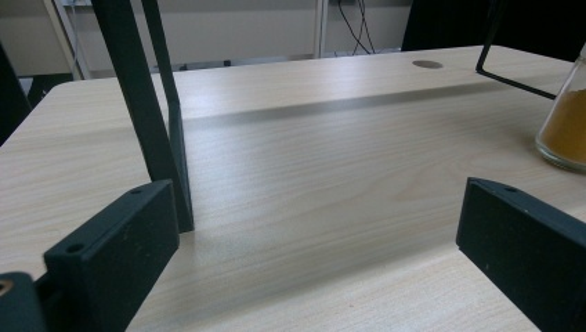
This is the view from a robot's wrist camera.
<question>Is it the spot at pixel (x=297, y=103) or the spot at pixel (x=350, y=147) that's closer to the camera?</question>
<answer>the spot at pixel (x=350, y=147)</answer>
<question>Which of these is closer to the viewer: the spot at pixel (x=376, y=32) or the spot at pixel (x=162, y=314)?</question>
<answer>the spot at pixel (x=162, y=314)</answer>
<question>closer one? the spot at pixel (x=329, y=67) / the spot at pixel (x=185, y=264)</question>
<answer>the spot at pixel (x=185, y=264)</answer>
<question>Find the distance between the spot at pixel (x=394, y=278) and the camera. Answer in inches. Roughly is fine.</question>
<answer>5 inches</answer>
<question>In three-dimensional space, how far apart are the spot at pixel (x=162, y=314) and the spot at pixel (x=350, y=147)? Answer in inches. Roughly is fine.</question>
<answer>7 inches</answer>
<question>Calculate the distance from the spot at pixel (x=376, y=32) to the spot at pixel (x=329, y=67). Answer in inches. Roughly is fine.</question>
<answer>61 inches</answer>
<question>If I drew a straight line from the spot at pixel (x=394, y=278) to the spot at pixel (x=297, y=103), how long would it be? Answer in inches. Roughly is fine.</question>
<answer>8 inches</answer>
